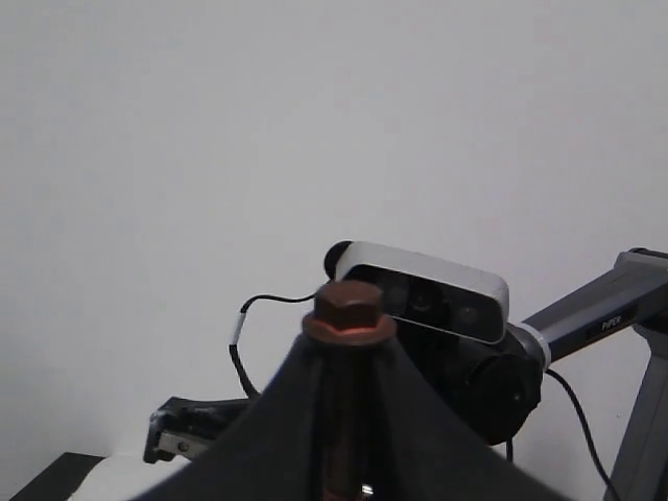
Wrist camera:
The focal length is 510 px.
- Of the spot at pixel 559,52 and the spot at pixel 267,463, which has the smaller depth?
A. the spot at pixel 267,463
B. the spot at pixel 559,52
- A
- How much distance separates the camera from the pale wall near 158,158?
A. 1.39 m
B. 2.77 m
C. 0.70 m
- C
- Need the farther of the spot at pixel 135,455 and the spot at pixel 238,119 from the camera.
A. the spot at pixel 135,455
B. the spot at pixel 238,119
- A
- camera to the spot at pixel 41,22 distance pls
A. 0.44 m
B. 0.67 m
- B
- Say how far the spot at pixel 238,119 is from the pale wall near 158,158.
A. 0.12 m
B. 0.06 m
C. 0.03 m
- A
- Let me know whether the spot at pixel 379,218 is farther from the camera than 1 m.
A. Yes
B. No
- B
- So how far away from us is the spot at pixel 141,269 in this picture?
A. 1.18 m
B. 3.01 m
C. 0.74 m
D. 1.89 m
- C
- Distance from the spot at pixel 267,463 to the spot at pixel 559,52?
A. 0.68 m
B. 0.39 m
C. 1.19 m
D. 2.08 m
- A
